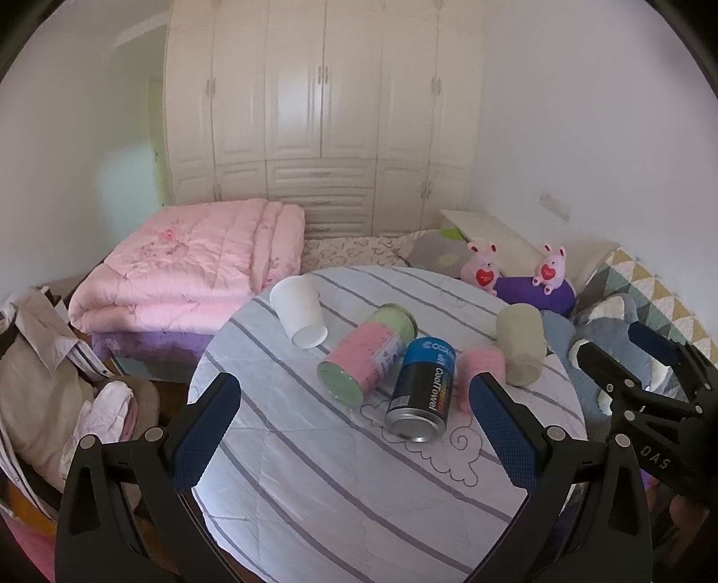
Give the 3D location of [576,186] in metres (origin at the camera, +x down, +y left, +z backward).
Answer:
(-0.520, -1.066, -0.920)

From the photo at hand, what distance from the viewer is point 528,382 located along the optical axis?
1.018ft

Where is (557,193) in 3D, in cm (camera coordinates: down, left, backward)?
(-52.6, -105.1, -106.6)

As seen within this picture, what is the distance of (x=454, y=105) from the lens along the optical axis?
1.572 meters

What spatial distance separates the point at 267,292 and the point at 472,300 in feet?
1.235

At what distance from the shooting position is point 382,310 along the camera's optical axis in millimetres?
359

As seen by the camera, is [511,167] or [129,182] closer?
[511,167]

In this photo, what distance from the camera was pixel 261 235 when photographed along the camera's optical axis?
115.2 centimetres

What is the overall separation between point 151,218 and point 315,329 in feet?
4.979

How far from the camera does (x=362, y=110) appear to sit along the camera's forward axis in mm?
1586

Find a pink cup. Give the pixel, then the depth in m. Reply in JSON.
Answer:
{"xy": [482, 359], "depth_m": 0.295}

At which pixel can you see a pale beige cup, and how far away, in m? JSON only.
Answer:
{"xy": [523, 343], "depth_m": 0.311}

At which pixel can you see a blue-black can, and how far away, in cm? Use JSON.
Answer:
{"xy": [422, 390], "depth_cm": 25.5}

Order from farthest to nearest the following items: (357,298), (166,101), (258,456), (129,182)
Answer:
1. (129,182)
2. (166,101)
3. (357,298)
4. (258,456)

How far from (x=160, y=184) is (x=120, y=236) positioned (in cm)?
97.3

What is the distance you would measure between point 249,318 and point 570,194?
144.7 centimetres

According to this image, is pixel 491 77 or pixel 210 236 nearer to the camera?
pixel 210 236

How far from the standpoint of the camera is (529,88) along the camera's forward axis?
1028mm

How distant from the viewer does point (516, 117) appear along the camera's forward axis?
1237 millimetres

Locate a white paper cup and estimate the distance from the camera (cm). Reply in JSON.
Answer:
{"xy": [299, 312], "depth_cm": 35.9}

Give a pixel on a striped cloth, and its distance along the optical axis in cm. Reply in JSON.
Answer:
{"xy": [314, 471], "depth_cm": 23.3}

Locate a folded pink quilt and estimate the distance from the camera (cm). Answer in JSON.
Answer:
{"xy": [189, 269], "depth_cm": 81.5}

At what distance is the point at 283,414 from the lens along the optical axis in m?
0.287
